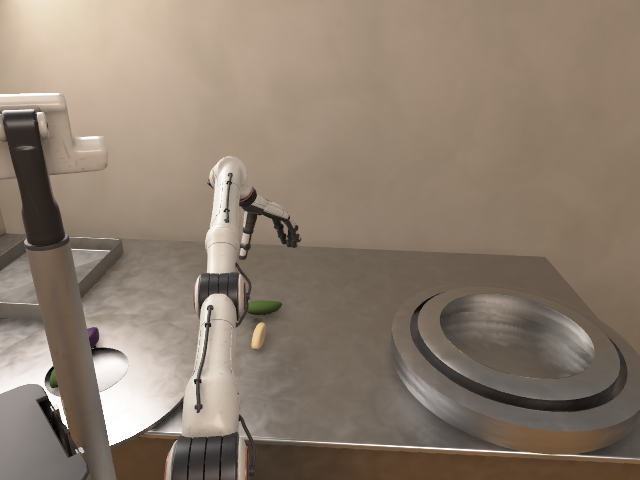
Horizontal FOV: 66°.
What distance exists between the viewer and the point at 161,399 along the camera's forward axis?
119.4cm

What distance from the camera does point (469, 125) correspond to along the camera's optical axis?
1994mm

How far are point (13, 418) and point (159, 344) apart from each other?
0.829 metres

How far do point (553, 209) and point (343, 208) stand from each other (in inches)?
35.73

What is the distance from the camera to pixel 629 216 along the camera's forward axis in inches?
83.63

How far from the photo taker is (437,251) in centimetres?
222.8

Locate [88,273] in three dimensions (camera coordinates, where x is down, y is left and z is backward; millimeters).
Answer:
(115, 795, -1687)

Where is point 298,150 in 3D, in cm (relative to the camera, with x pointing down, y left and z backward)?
(-37.6, 9.0, -206.4)

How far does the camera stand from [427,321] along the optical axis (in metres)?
1.381

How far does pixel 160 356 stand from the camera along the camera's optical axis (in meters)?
1.342

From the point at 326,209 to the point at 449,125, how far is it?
0.621 m

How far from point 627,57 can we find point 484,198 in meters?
0.734

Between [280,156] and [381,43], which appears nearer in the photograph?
[381,43]

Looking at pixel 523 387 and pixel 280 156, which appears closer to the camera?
pixel 523 387

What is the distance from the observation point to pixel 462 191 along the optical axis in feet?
6.917

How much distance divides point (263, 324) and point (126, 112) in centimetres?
113.9

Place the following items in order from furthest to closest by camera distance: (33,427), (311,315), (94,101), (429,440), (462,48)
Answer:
1. (94,101)
2. (462,48)
3. (311,315)
4. (429,440)
5. (33,427)

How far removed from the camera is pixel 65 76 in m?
1.978

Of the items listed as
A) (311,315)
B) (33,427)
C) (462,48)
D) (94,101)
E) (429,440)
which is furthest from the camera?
(94,101)

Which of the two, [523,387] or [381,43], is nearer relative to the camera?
[523,387]

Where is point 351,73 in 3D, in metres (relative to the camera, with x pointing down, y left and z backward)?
(-0.654, -0.124, -1.930)

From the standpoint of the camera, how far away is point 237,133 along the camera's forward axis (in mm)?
2045

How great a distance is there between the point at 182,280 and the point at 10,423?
1228 millimetres
